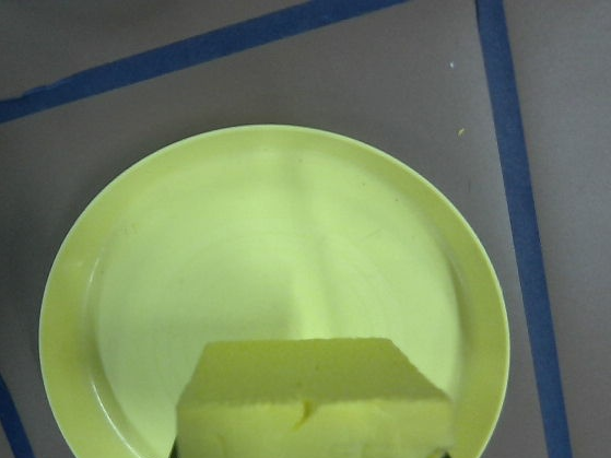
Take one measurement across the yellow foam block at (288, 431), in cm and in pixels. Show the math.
Actual size: about 6.6 cm
Edge pixels: (177, 431), (453, 431)
Size in pixels = 453 - 177 = 276 px
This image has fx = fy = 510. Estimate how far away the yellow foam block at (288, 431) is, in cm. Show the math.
Depth = focal length * actual size / size in pixels = 510 * 6.6 / 276 = 12.2 cm
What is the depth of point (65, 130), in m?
0.216
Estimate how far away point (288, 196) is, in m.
0.215
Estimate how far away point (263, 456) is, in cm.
12.0
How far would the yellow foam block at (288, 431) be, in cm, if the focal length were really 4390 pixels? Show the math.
Depth = focal length * actual size / size in pixels = 4390 * 6.6 / 276 = 105.0 cm
